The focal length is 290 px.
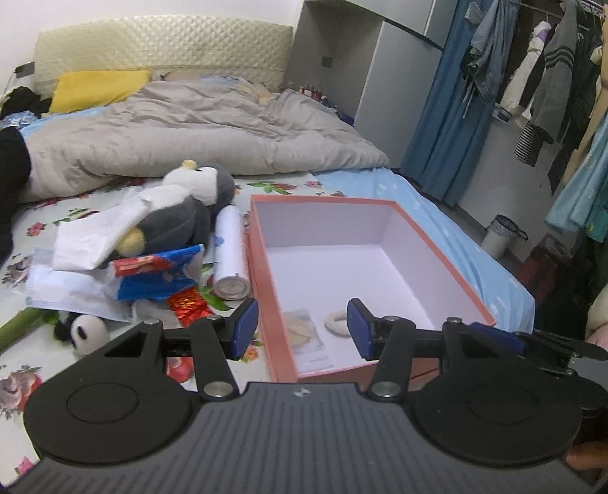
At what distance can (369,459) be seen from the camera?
38 millimetres

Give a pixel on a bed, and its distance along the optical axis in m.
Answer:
[437,228], 0.760 m

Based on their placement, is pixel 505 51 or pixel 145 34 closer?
pixel 505 51

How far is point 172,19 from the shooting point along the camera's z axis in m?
1.23

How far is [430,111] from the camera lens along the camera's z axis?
2.08 meters

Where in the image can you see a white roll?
[230, 255]

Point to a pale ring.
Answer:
(336,323)

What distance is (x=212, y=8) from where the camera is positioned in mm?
1336

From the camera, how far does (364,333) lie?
4.31 inches

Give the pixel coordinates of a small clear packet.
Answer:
[304, 331]

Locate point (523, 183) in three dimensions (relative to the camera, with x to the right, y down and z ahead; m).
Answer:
(1.673, -0.426, 1.650)

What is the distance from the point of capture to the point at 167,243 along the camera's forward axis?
15.66 inches

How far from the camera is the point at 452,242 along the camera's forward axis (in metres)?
0.69

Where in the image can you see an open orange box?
[262, 266]

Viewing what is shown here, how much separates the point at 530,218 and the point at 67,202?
257.3 cm

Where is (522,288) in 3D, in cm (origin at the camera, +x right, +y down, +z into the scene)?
(64.0, 14.1, 63.9)

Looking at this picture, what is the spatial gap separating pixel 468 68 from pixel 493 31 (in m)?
0.28

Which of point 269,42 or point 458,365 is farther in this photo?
point 269,42

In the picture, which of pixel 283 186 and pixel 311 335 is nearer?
pixel 311 335

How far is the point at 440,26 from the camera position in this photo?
1.56m

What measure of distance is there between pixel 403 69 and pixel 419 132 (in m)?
0.62

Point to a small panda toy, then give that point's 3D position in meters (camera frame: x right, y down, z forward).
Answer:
(87, 331), at (-0.276, 0.117, 0.275)

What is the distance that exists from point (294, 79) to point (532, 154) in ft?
5.62
